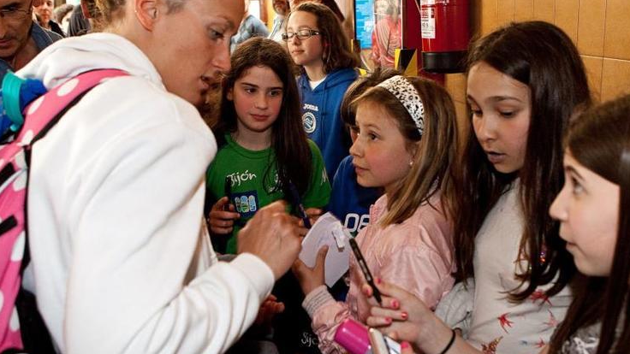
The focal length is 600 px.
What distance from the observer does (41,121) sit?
1.07 meters

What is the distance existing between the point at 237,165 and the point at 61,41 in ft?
4.95

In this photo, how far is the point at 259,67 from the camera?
9.25 ft

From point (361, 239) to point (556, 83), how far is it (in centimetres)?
89

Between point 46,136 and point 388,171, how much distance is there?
1.36m

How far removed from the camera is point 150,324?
934 millimetres

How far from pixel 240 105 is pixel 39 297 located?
1844 millimetres

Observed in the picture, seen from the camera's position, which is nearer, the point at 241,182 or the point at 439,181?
the point at 439,181

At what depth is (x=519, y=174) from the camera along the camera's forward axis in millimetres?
1676

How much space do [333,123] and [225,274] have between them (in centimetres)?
259

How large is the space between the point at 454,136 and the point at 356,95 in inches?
23.4

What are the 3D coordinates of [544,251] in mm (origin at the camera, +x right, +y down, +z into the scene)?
(591, 193, 1532)

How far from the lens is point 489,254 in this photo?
1670mm

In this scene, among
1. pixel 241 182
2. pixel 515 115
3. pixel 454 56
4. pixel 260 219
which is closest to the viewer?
pixel 260 219

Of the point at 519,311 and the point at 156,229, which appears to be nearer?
the point at 156,229

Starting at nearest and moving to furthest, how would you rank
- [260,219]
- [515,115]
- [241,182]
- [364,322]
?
1. [260,219]
2. [515,115]
3. [364,322]
4. [241,182]

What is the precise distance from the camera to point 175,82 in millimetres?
1330

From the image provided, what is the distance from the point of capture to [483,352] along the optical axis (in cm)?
145

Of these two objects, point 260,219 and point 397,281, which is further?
point 397,281

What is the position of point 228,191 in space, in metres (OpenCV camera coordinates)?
(-0.38, 0.06, 2.69)

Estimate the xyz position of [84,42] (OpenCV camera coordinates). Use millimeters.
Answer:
(-455, -266, 1203)

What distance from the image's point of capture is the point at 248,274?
1.14 meters

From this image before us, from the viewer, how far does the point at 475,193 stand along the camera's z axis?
1855 millimetres
